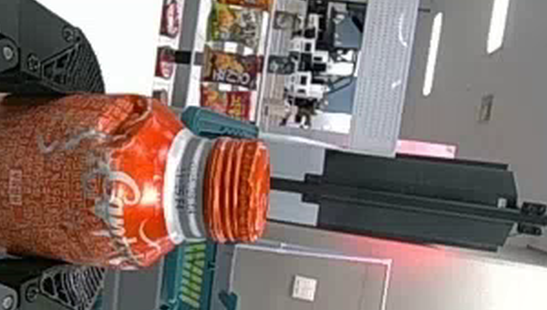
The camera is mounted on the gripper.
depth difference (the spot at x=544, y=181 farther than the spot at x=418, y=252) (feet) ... 2
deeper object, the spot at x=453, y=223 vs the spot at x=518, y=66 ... spot at x=518, y=66
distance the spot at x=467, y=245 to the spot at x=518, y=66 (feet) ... 9
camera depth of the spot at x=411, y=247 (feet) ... 7
